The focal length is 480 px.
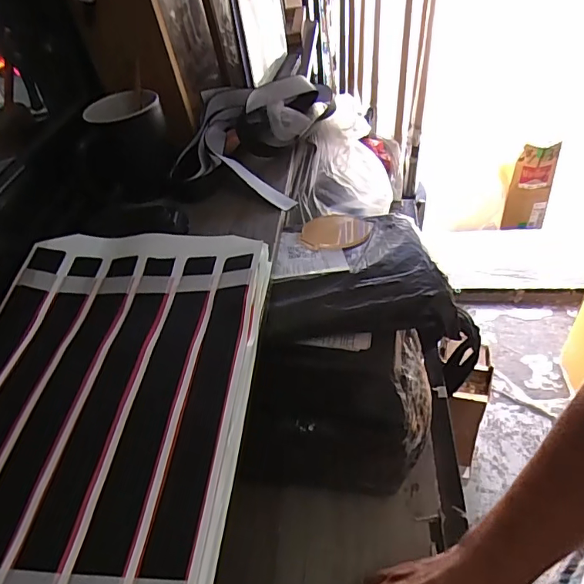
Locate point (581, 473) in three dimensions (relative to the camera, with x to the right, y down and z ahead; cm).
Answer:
(22.0, 13.8, 36.5)

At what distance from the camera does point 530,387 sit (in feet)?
5.131

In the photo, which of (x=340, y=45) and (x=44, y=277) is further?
(x=340, y=45)

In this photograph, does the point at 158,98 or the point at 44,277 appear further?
the point at 158,98

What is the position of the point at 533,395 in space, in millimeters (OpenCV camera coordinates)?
(777, 334, 1543)

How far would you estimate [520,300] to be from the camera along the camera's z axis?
1806 millimetres

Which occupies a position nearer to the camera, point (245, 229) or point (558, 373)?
point (245, 229)

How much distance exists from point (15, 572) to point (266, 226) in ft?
1.100

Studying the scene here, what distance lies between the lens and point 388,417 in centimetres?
44.1

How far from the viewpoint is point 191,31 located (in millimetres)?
795

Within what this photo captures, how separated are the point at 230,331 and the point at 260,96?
0.328m

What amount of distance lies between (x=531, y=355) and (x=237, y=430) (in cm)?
162.9

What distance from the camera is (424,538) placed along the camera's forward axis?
531mm

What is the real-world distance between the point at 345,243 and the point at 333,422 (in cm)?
18.5

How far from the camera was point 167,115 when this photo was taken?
0.548 meters

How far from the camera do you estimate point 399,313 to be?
447 millimetres

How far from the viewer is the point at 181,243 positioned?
0.428 m

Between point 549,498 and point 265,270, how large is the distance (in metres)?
0.292

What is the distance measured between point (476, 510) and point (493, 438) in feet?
0.780

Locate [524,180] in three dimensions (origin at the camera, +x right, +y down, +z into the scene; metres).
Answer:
(1.217, -0.584, 2.513)

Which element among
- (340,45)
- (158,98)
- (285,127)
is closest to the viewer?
(158,98)

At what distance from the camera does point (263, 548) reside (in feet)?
1.709

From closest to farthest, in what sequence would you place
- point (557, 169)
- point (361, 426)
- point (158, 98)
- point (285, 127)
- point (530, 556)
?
point (530, 556) < point (361, 426) < point (158, 98) < point (285, 127) < point (557, 169)
